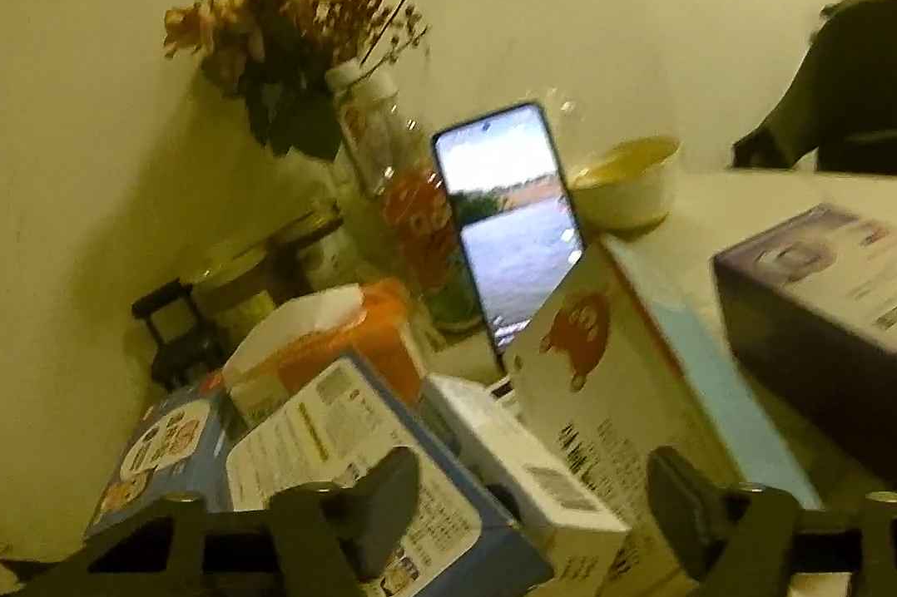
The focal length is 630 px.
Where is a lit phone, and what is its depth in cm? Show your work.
Location: (510, 219)
Opposite edges: (459, 245), (573, 211)
Size in pixels = √((573 − 459)² + (245 − 211)²) = 119 px
True size ≈ 7.3 cm
Depth = focal length × true size / size in pixels = 630 × 7.3 / 119 = 38.6 cm
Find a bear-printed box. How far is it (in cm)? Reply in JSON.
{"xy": [609, 393], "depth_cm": 23.6}
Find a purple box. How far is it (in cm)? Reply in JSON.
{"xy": [874, 337], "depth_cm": 20.3}
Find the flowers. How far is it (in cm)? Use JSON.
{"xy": [300, 12], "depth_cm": 45.8}
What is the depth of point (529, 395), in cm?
28.1
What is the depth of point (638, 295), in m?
0.238
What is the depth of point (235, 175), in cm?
60.0
